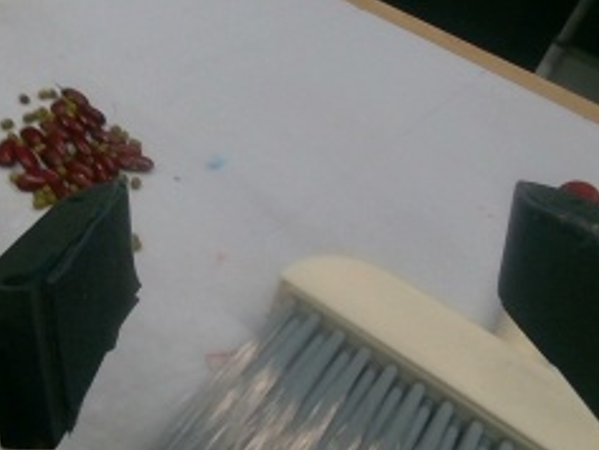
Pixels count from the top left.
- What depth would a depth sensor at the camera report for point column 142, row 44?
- roughly 12.8in
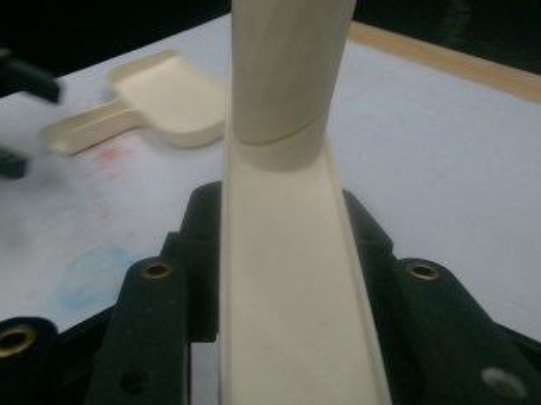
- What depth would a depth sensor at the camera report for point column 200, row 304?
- roughly 3.0in
